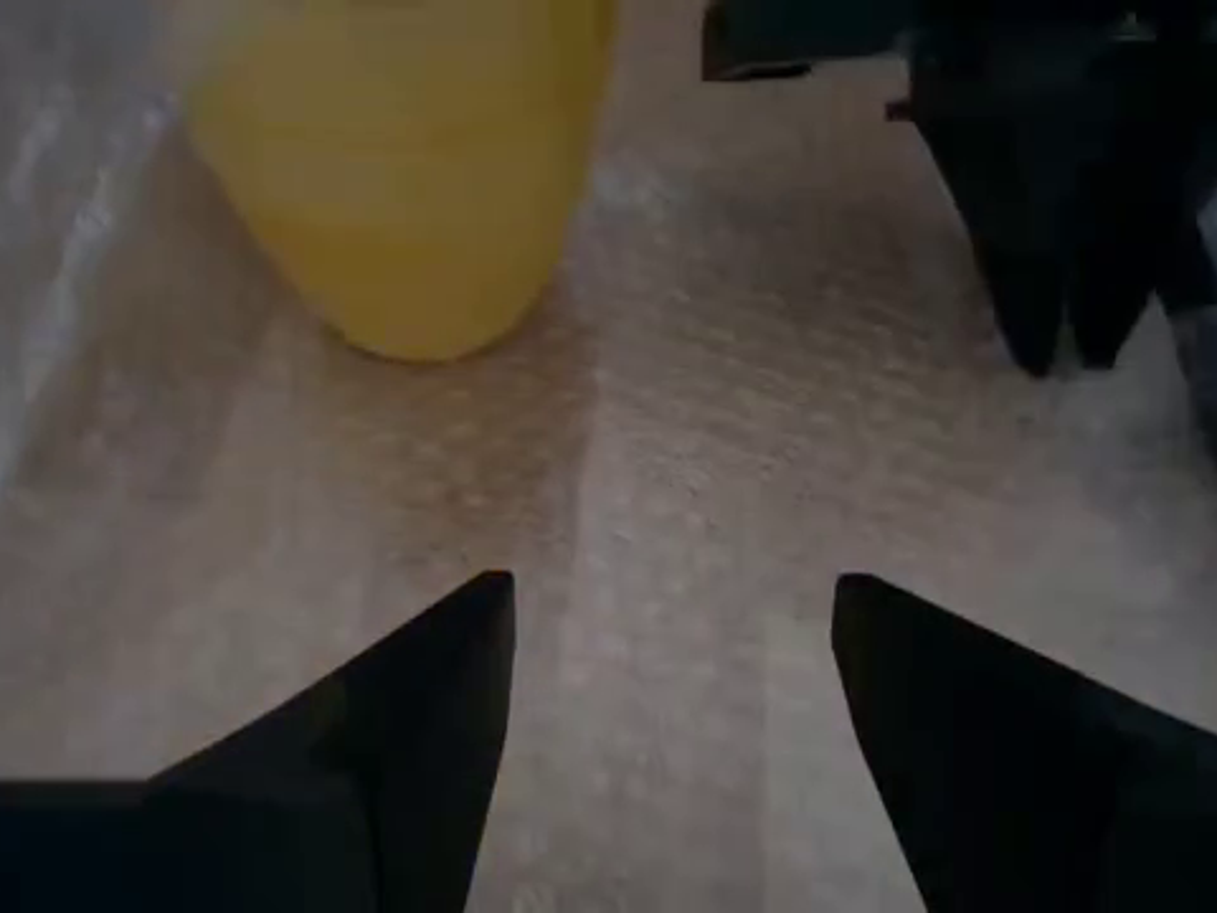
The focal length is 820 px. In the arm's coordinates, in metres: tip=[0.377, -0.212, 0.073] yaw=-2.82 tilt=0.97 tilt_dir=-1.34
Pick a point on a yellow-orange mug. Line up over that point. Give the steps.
Yellow-orange mug: at (412, 153)
Where the gripper would land: (603, 751)
Error right in the image ≈ -0.045 m
Error up in the image ≈ 0.083 m
Image right, in the arm's axes = (cos(yaw), sin(yaw)) = (cos(-2.82), sin(-2.82)) = (-0.949, -0.316)
Image up, in the arm's axes = (-sin(yaw), cos(yaw)) = (0.316, -0.949)
Move = error right × image right + error up × image up = -0.045 × (-0.949, -0.316) + 0.083 × (0.316, -0.949) = (0.069, -0.065) m
Target = tip + move = (0.377, -0.212) + (0.069, -0.065) = (0.446, -0.277) m
Length of the move = √(0.069² + (-0.065)²) = 0.095 m
Lined up before the move (within 0.02 m)? 0.095 ≥ 0.02, so no
